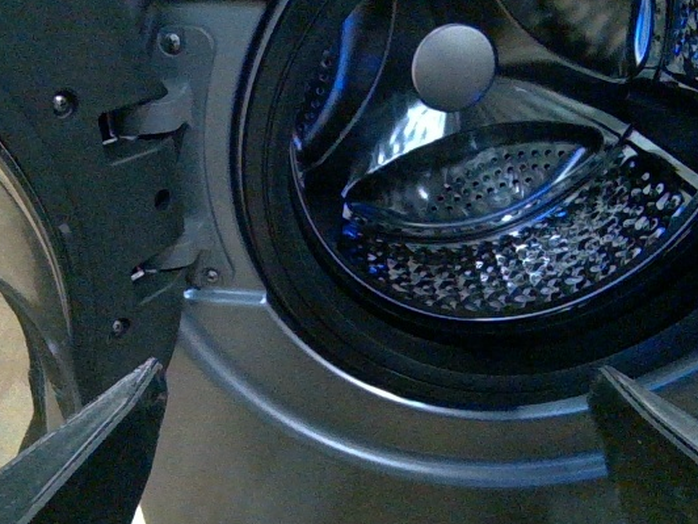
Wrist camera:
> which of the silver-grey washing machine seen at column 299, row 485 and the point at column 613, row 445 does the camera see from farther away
The silver-grey washing machine seen at column 299, row 485.
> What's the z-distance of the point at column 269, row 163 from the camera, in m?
0.306 m.
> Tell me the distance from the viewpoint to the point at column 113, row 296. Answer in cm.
26.0 cm.
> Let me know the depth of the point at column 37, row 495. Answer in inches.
2.4 in.
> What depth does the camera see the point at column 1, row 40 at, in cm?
18.0 cm.
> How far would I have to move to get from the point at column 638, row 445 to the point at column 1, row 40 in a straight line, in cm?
22.2 cm.
